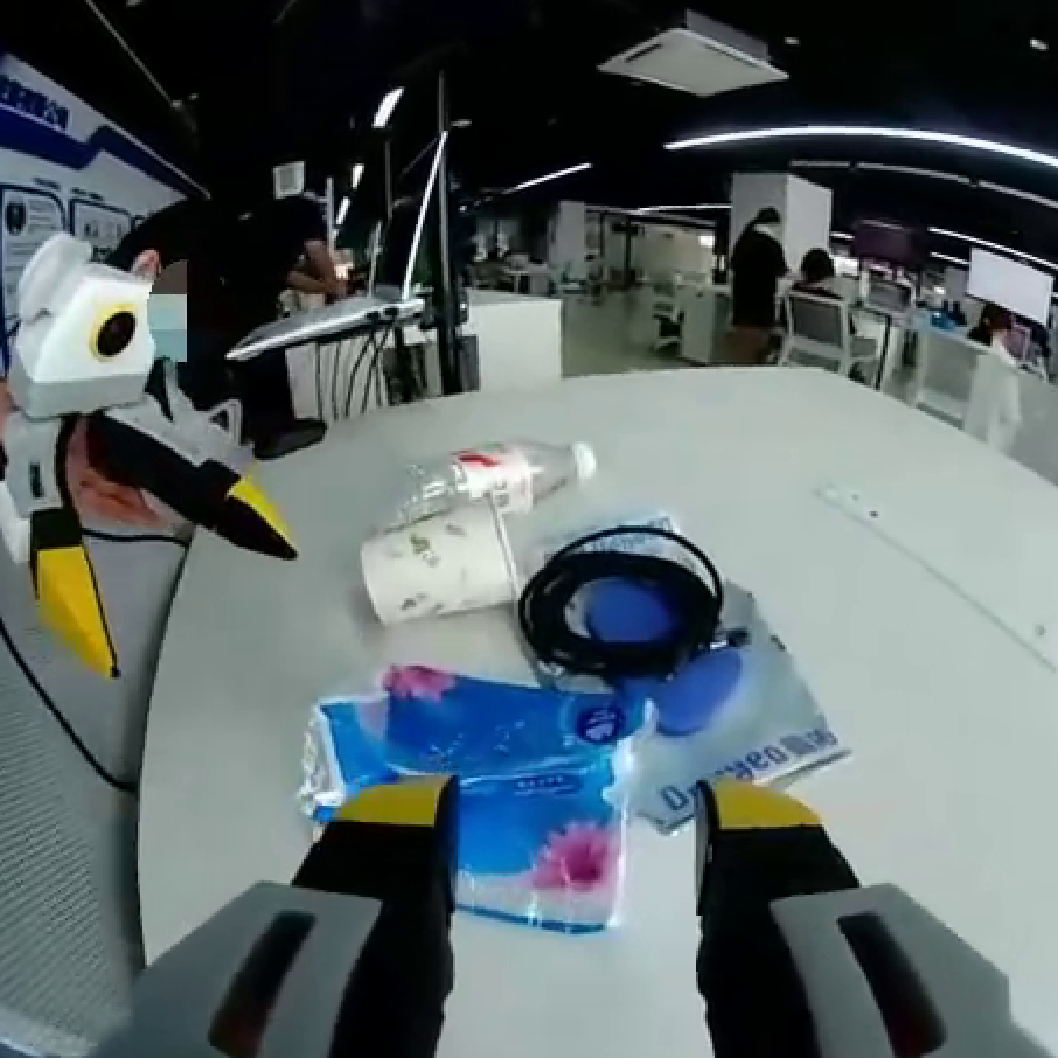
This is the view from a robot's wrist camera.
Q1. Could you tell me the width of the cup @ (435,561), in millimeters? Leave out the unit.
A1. 53

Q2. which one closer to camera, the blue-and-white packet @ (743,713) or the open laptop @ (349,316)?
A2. blue-and-white packet

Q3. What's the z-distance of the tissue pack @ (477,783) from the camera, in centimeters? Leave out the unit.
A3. 16.7

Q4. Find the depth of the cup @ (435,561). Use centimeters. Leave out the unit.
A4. 25.7

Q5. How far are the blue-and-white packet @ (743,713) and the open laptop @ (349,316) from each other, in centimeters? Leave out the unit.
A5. 60.5

